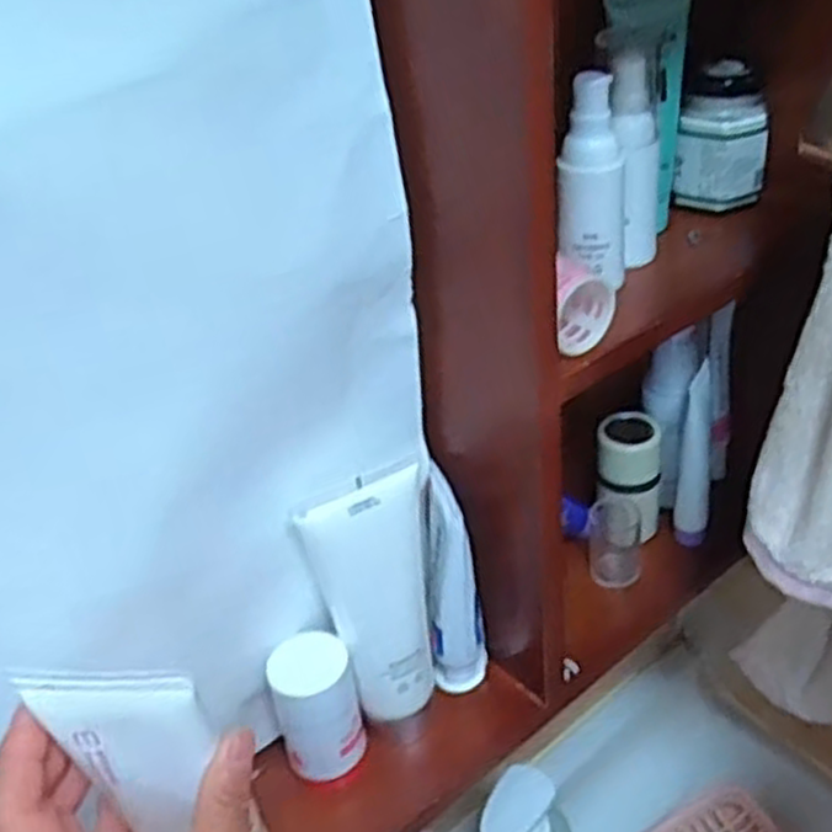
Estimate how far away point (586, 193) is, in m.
0.417
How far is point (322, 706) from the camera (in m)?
0.435
